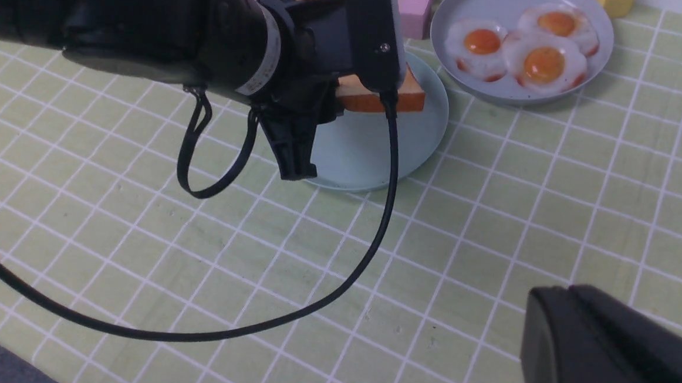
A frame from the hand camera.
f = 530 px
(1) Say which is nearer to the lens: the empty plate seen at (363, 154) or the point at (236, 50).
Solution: point at (236, 50)
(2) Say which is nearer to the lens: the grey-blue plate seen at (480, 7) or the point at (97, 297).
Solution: point at (97, 297)
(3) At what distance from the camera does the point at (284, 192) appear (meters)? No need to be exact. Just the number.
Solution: 0.52
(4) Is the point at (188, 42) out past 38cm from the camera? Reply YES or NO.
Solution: NO.
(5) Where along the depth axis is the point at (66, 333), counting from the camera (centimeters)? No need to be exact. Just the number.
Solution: 48
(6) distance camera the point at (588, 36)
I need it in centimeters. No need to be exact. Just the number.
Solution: 56
